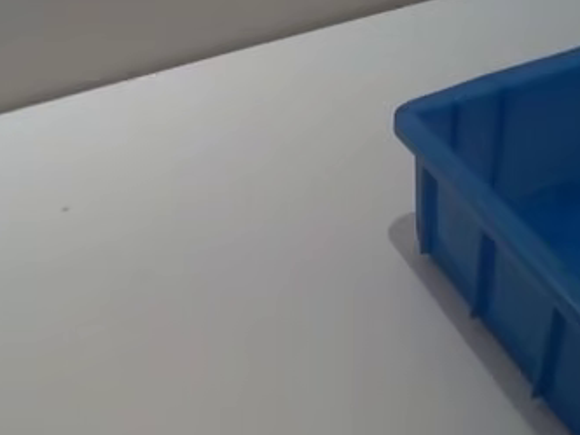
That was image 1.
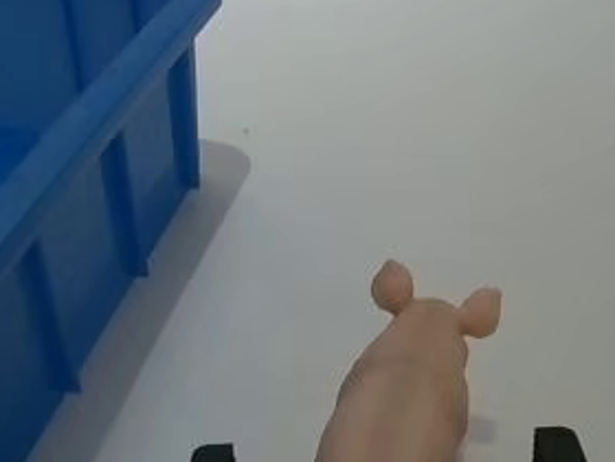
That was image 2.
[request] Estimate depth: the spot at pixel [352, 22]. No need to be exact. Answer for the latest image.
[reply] Approx. 396 millimetres
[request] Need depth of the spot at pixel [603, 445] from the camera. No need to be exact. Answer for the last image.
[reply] Approx. 222 millimetres
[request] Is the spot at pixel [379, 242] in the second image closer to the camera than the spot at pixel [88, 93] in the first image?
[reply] Yes
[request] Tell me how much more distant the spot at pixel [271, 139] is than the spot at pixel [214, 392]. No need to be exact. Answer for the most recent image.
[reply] Approx. 90 millimetres
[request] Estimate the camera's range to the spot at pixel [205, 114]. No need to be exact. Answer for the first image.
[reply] Approx. 421 millimetres
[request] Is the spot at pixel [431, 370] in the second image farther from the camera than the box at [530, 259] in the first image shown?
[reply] No
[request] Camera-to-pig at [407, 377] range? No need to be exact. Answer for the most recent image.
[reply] Approx. 177 millimetres
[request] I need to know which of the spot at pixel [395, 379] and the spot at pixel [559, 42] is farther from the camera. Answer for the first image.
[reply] The spot at pixel [559, 42]
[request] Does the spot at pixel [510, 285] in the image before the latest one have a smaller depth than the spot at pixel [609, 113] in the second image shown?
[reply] Yes
